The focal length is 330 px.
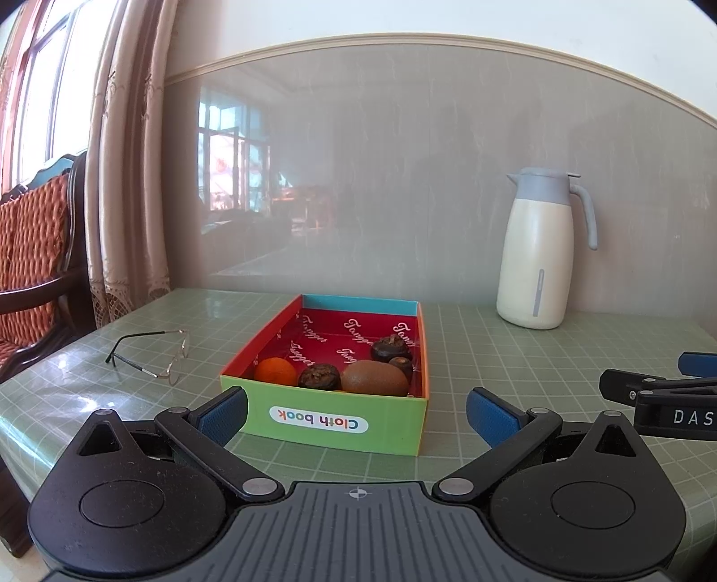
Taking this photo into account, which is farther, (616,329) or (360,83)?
(360,83)

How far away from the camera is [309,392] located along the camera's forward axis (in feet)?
0.752

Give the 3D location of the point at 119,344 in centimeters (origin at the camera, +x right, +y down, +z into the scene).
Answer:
(-34.4, 4.9, 39.3)

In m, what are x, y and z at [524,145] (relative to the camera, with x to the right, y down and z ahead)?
(0.308, -0.305, 0.514)

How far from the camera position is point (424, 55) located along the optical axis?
492mm

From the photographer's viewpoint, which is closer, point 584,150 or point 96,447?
point 96,447

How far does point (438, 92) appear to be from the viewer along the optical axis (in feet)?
1.688

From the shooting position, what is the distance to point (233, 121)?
598mm

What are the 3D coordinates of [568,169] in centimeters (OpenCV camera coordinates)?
(40.1, -26.8, 50.8)

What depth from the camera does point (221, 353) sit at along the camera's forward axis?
39.6cm

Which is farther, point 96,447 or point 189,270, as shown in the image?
point 189,270

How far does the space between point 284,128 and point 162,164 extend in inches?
12.96

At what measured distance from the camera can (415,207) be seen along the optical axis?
1.947 ft

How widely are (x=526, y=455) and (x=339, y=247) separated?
599 mm

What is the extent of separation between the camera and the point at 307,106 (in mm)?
566

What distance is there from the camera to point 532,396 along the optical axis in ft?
1.028

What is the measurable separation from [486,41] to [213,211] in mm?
672

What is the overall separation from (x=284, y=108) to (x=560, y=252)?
1.875 feet

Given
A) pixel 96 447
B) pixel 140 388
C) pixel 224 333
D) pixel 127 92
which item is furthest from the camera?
pixel 127 92

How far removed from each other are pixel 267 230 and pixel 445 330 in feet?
1.340

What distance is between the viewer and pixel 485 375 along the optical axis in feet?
1.183

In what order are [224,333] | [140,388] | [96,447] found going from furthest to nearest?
1. [224,333]
2. [140,388]
3. [96,447]

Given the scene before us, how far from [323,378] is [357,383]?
0.137ft
